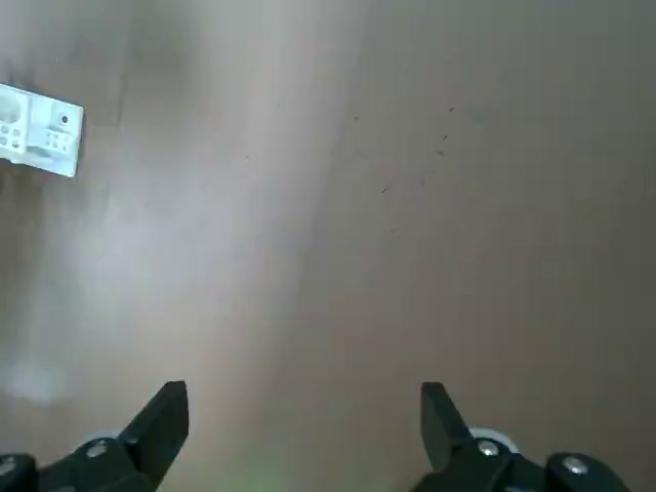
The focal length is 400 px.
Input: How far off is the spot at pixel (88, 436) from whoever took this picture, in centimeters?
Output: 65.7 cm
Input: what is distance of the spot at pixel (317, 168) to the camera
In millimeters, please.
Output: 540 mm
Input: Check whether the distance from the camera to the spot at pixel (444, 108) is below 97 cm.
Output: yep
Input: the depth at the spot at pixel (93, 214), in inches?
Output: 22.7 in
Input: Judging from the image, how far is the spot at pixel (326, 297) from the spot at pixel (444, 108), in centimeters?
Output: 30.2 cm
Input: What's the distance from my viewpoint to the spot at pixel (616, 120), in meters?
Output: 0.497 m
